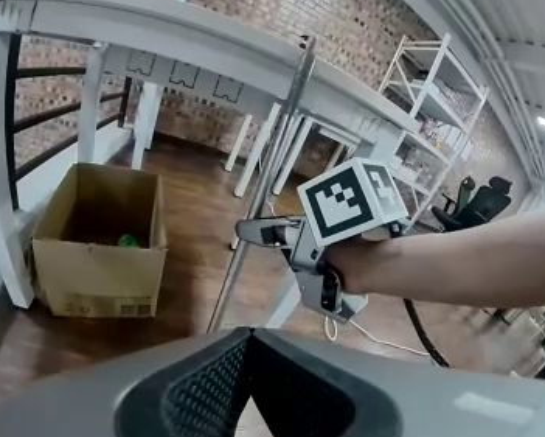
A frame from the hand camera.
- Of point [230, 165] and point [199, 209], which sits deeper in the scene?
- Point [230, 165]
- Along the viewing direction, how far away is point [395, 150]? (Unit: metres)
- 0.43 meters
- Can you tell how far point [202, 45] is from the camera? (Unit: metres)
- 0.26 meters
